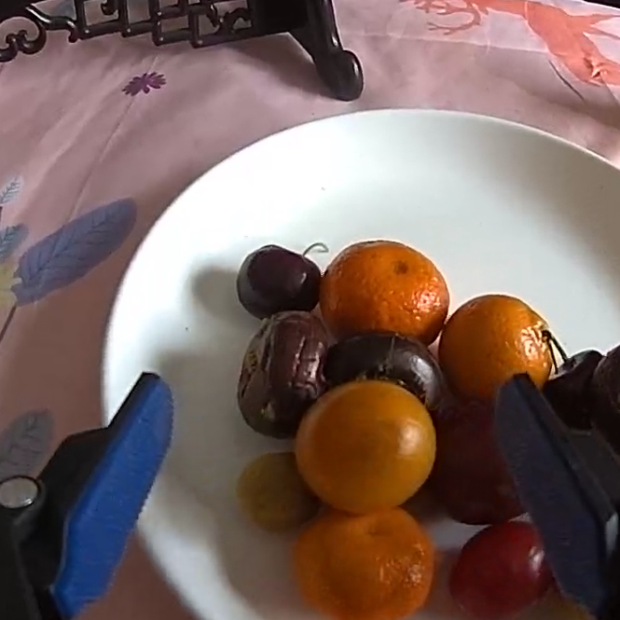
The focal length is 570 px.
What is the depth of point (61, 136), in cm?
29.7
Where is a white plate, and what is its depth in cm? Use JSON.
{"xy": [516, 209], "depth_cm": 26.3}
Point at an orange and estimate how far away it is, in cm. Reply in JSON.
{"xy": [365, 571], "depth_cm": 12.7}
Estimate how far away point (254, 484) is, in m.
0.151
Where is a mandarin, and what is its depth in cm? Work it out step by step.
Position in the image: (376, 284)
Edges: (321, 285), (448, 296)
Span in pixels = sqrt((448 - 321)**2 + (296 - 285)**2) = 127 px
True span ~ 4.4 cm
Depth = focal length * true span / span in pixels = 570 * 4.4 / 127 = 19.7 cm
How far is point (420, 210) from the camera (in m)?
0.259
